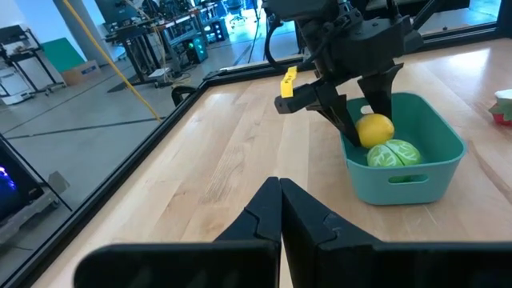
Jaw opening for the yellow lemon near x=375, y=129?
about 4 cm

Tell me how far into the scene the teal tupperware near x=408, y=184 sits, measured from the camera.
about 24 cm

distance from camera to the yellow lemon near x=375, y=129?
about 30 cm

